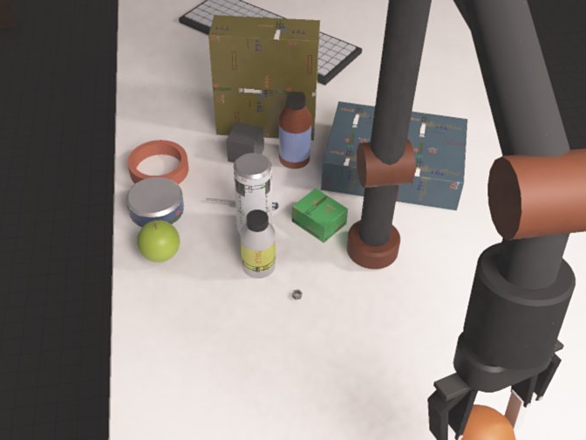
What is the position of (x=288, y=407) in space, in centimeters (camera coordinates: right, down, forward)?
(-0.6, 23.1, 89.6)

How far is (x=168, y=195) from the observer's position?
3.587ft

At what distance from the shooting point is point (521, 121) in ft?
1.65

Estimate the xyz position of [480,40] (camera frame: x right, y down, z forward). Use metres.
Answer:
(0.139, -0.133, 0.539)

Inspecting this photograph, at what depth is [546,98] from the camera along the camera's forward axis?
50.8cm

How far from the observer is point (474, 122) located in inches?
50.32

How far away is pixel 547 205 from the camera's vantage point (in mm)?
476

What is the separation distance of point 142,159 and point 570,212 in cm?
84.1

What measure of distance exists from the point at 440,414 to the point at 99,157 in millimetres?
2052

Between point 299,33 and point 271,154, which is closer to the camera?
point 299,33

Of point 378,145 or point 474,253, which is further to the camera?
point 474,253

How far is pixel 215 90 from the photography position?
3.853ft

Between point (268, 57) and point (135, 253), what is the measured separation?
1.188ft

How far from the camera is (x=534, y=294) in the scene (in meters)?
0.53

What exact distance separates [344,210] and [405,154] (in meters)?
0.19

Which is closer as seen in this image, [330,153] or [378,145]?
[378,145]

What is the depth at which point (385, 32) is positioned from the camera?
31.26 inches
